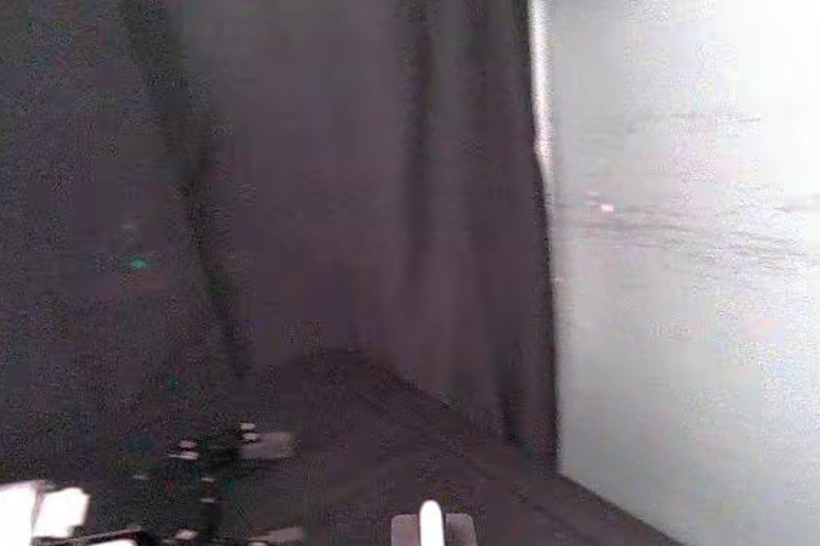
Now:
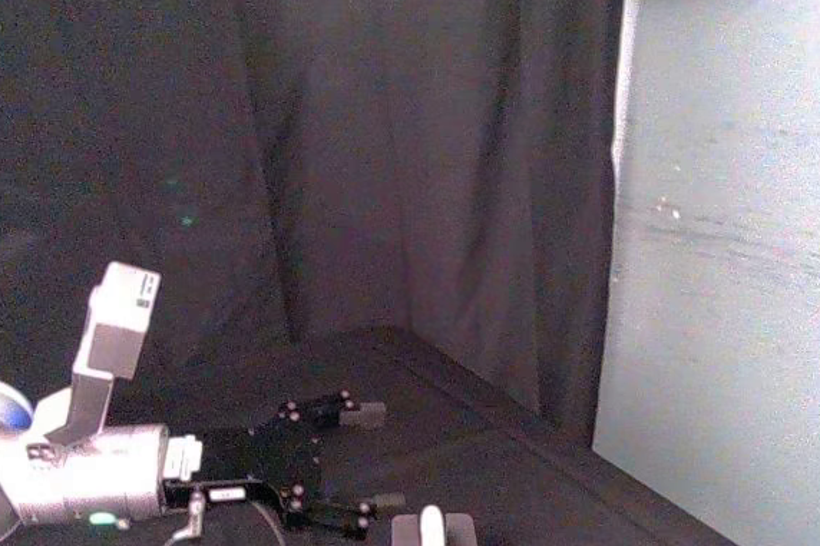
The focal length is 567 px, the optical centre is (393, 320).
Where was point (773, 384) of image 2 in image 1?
[721, 370]
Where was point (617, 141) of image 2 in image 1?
[543, 140]
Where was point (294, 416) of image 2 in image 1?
[190, 455]
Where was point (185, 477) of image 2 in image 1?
[61, 534]
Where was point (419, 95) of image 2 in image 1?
[337, 113]
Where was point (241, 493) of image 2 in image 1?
[129, 545]
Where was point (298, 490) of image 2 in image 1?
[184, 535]
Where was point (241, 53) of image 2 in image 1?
[147, 87]
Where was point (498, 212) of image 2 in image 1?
[433, 223]
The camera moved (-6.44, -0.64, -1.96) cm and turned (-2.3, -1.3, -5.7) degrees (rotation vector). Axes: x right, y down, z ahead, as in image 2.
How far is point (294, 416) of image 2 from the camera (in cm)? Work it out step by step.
In image 1: (190, 455)
Lens distortion: small
Without the rotation = (190, 455) rotated by (2.3, 1.3, 5.7) degrees = (195, 410)
Parallax in x = 195 - 294 = -99 px
Pixels from centre = 195 - 393 = -198 px
Depth = (focal length * move right - pixels from centre * move ahead) / parallax = (567 * (-6.44) - (-198) * (-1.96)) / (-99) = (-3651.48 - 388.08) / (-99) = -4039.56 / (-99) = 40.8 cm
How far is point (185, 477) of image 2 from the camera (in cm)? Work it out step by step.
In image 1: (61, 534)
Lens distortion: small
Without the rotation = (61, 534) rotated by (2.3, 1.3, 5.7) degrees = (64, 474)
Parallax in x = 64 - 185 = -121 px
Pixels from centre = 64 - 393 = -329 px
Depth = (focal length * move right - pixels from centre * move ahead) / parallax = (567 * (-6.44) - (-329) * (-1.96)) / (-121) = (-3651.48 - 644.84) / (-121) = -4296.32 / (-121) = 35.5 cm
